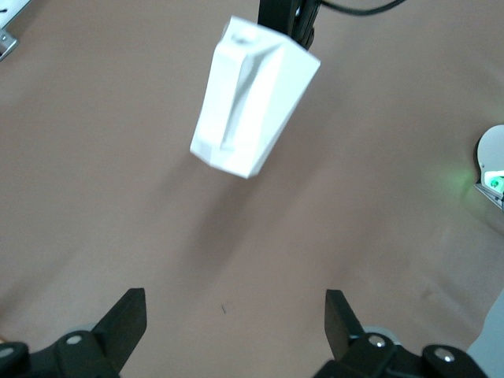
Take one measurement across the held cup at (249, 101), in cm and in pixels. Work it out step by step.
Physical size ≈ 9.3 cm
Edge pixels: (208, 82), (288, 119)
Size in pixels = √((288 - 208)² + (119 - 82)²) = 88 px
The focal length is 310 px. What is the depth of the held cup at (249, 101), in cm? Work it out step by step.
Depth = focal length × physical size / size in pixels = 310 × 9.3 / 88 = 32.8 cm
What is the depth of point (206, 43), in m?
0.640
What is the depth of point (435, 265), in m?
0.688
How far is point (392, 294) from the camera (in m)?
0.671
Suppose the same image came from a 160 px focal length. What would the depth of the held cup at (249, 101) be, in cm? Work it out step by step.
Depth = focal length × physical size / size in pixels = 160 × 9.3 / 88 = 16.9 cm
